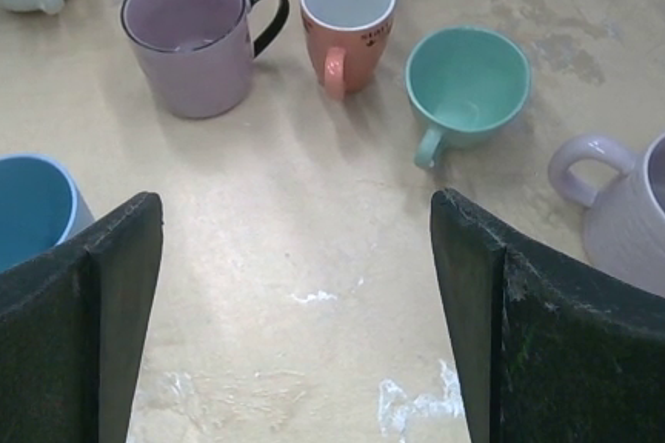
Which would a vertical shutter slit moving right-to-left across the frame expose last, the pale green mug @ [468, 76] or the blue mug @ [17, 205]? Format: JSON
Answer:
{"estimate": "the blue mug"}
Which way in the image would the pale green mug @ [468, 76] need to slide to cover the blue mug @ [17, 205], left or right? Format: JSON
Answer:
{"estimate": "left"}
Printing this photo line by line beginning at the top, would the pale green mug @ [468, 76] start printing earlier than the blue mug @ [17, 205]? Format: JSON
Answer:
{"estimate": "yes"}
